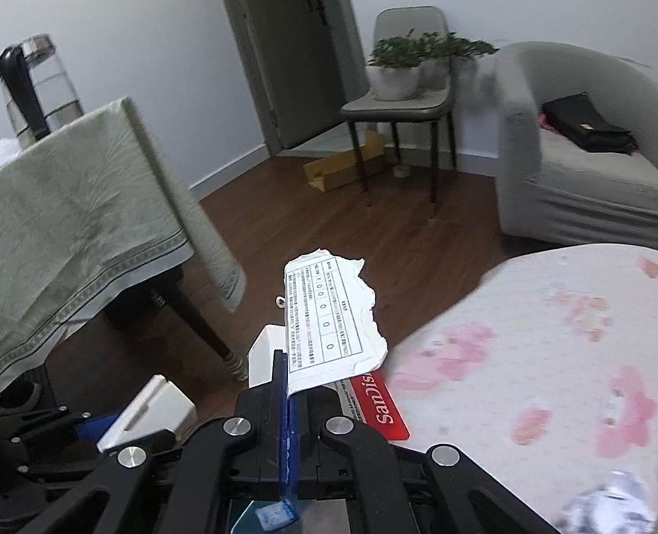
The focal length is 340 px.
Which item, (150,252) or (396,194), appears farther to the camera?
(396,194)

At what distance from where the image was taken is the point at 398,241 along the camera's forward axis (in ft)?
3.991

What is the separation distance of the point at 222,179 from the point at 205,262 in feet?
5.392

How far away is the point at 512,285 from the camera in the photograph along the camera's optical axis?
9.73 inches

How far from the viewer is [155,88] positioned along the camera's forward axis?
149.5 centimetres

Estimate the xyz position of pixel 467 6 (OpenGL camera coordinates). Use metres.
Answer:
(0.632, 1.094, -1.044)

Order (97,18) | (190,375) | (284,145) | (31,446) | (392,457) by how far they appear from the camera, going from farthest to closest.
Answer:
(284,145) > (97,18) > (190,375) > (31,446) > (392,457)

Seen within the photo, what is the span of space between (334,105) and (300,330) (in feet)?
9.304

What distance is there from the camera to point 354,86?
271.4 centimetres

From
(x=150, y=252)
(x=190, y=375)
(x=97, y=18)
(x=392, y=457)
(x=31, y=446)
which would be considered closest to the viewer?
(x=392, y=457)

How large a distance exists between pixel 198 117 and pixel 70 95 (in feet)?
4.886

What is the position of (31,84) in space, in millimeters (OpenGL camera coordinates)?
(-481, 314, -338)

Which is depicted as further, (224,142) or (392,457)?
(224,142)

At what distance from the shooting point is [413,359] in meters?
0.216

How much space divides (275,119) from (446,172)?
4.116 feet

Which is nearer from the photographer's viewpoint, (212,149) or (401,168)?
(401,168)

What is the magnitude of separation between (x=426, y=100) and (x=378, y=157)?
0.540 metres

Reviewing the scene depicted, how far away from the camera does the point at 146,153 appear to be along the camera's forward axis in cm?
44.9

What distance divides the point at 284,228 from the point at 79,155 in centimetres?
108.7

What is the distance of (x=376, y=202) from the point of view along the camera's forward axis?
1472 mm

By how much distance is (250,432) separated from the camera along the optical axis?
0.249 ft

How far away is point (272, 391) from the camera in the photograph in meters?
0.096

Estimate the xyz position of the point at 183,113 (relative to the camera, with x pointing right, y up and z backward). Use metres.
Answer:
(-0.812, 0.892, -1.693)
